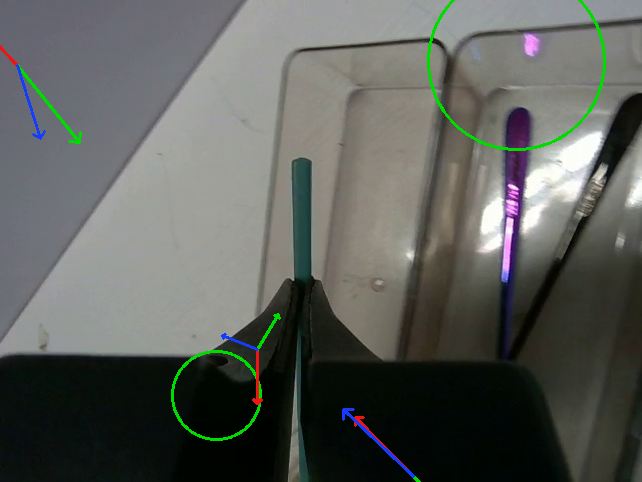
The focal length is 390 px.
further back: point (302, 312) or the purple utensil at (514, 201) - the purple utensil at (514, 201)
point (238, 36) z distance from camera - 280 mm
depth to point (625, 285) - 169 mm
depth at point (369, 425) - 30 mm
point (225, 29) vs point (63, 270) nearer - point (225, 29)
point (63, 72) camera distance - 259 mm
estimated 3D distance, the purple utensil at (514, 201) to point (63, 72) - 290 mm
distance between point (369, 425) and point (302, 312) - 82 mm
